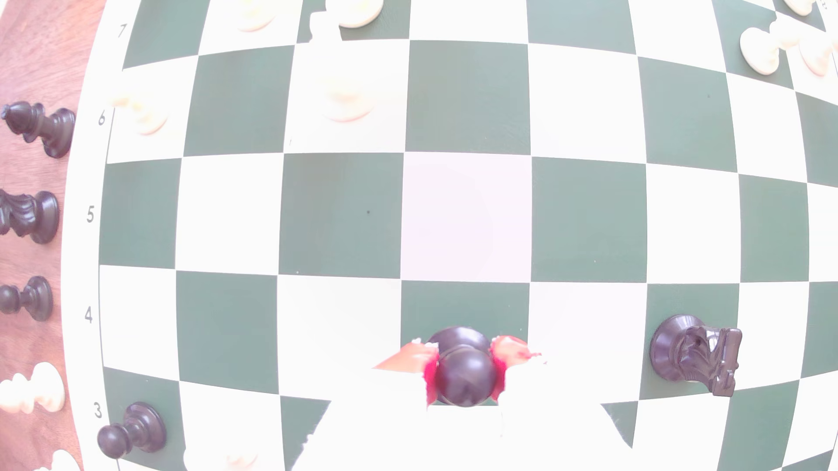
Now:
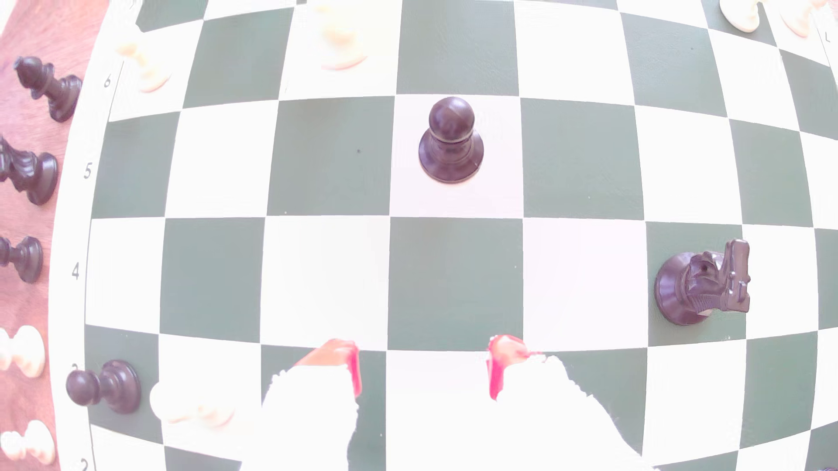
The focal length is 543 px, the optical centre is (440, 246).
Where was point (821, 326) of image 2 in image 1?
[803, 375]
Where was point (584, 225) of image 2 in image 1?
[587, 289]
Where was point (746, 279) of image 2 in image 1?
[735, 367]
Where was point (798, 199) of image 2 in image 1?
[797, 254]
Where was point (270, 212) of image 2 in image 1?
[282, 270]
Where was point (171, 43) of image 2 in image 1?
[166, 82]
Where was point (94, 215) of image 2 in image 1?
[102, 260]
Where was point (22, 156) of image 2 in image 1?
[20, 202]
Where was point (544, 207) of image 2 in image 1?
[550, 270]
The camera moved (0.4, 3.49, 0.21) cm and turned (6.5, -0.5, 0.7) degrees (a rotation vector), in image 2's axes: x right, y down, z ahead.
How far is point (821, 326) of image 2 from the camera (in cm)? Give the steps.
In image 1: (803, 375)
Lens distortion: too large to triangulate
Depth: about 14.1 cm
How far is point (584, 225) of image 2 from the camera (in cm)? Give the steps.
In image 1: (587, 289)
Lens distortion: small
Without the rotation = (587, 289) rotated by (-6.5, 0.5, -0.7) degrees = (595, 350)
Shift in y = 350 - 225 = 125 px
Pixels from centre = 350 - 246 = 104 px
Depth = (focal length * move down - pixels from centre * move ahead) / shift = (543 * 3.49 - 104 * 0.21) / 125 = (1895.07 - 21.84) / 125 = 1873.23 / 125 = 15.0 cm
